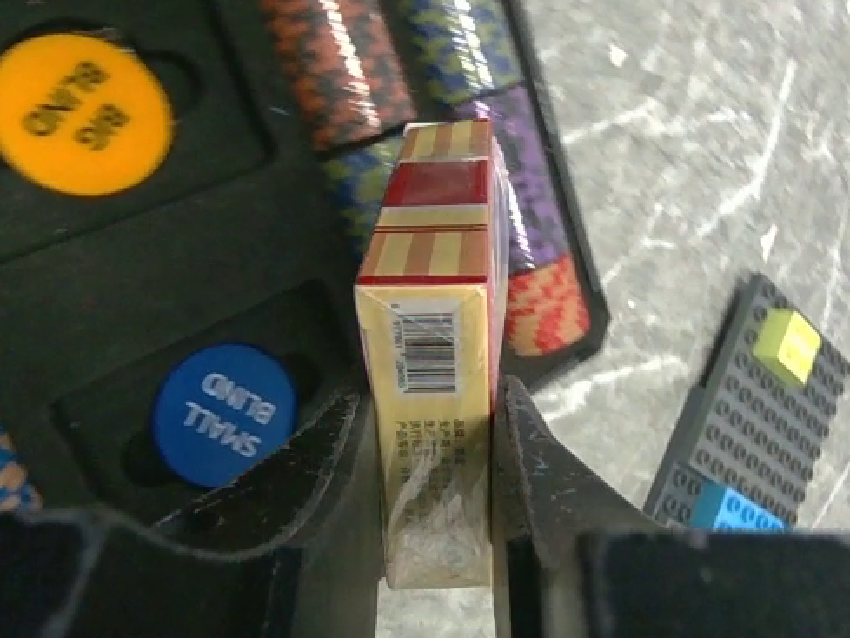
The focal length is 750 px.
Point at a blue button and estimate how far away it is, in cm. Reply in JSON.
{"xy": [226, 400], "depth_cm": 25.1}
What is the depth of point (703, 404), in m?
0.446
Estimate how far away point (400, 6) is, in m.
0.264
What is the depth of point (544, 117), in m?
0.304
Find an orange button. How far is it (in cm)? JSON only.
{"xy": [77, 110], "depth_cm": 21.8}
